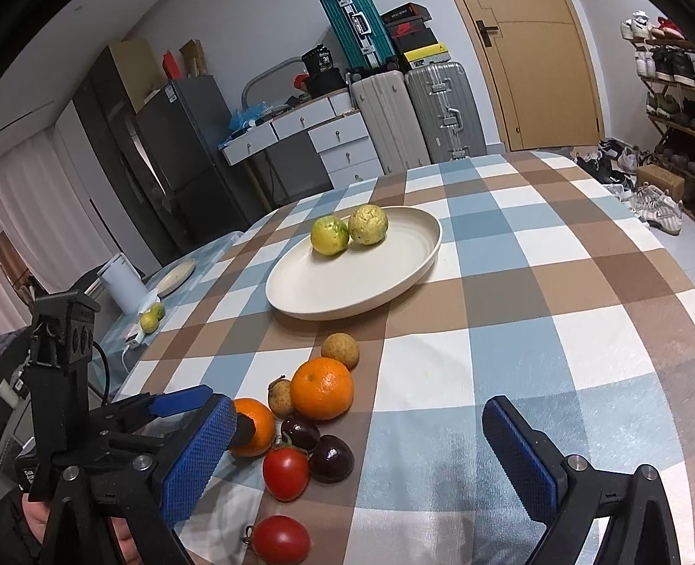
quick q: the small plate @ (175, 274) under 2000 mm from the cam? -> Yes
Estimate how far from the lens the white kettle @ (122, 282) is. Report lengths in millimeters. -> About 969 mm
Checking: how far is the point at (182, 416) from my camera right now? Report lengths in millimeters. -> About 243 mm
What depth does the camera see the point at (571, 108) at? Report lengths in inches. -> About 63.7 in
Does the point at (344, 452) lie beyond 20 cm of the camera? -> No
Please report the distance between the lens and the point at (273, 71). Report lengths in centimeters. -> About 191.5 cm
